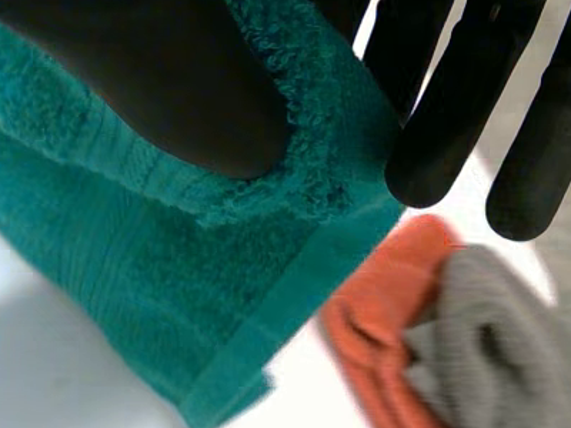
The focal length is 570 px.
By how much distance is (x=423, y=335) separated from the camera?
1.136 feet

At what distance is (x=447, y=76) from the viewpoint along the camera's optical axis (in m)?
0.13

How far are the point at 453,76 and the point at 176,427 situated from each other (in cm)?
26.2

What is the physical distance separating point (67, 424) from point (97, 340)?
0.04m

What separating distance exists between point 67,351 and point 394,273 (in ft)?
0.76

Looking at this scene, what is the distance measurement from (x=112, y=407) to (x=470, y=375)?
0.20 metres

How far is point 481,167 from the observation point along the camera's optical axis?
2.374 ft

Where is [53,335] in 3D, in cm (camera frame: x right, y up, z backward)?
(-11.6, -6.2, -29.7)

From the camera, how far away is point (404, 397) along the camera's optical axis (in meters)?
0.37

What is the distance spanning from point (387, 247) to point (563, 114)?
1.155 ft

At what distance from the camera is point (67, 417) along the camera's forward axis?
28.5 cm

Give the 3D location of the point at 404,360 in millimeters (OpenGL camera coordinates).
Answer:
(80, -98, -368)

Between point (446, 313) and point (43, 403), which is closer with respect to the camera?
point (43, 403)

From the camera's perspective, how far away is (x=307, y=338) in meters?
0.40

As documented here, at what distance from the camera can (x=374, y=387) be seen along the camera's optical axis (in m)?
0.39

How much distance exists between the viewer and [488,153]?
726mm

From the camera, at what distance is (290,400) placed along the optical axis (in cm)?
37.1

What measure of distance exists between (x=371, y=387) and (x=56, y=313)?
0.21 meters

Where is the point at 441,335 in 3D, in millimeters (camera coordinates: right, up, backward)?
(94, -74, -331)
